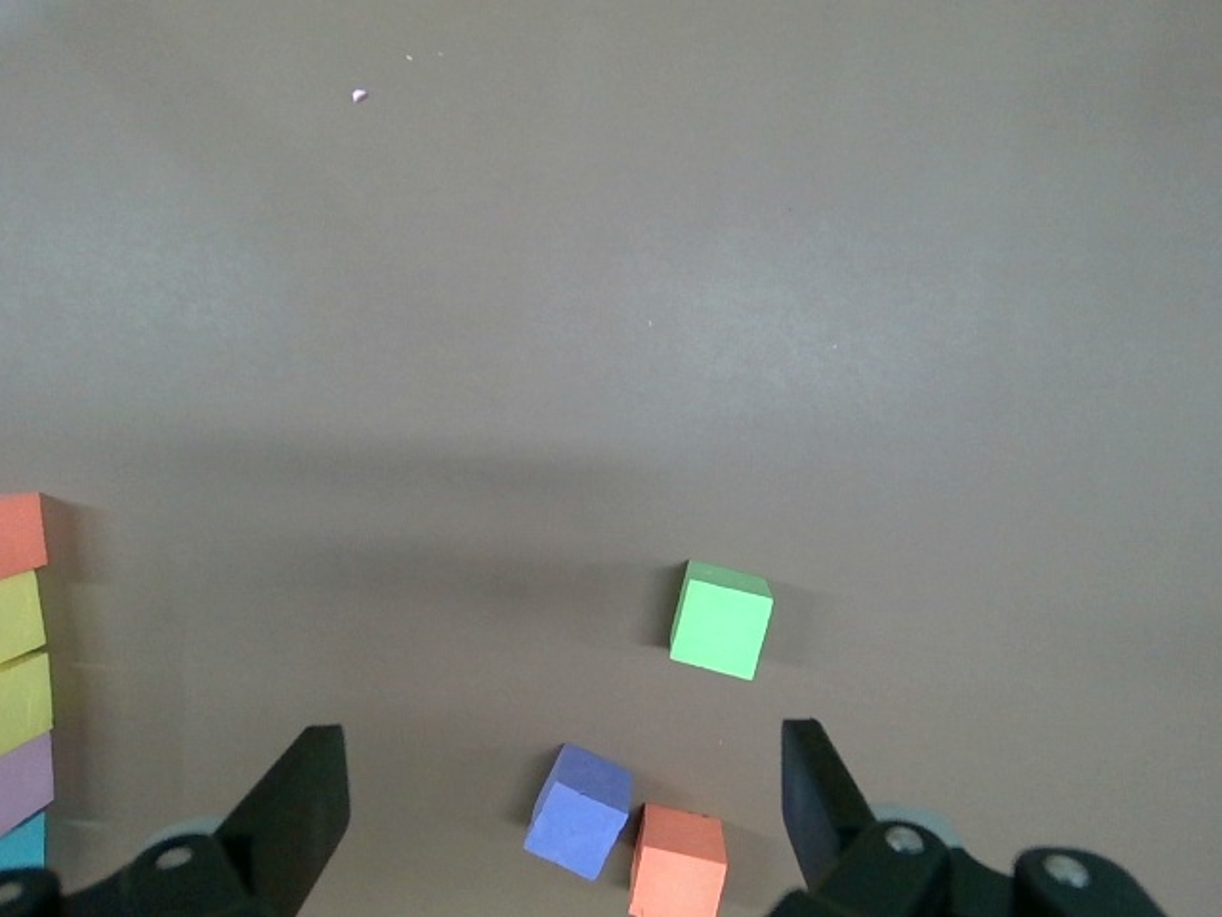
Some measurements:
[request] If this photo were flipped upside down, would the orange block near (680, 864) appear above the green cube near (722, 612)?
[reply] yes
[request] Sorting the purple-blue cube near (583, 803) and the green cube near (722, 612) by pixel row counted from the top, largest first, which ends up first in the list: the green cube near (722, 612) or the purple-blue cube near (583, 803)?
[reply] the purple-blue cube
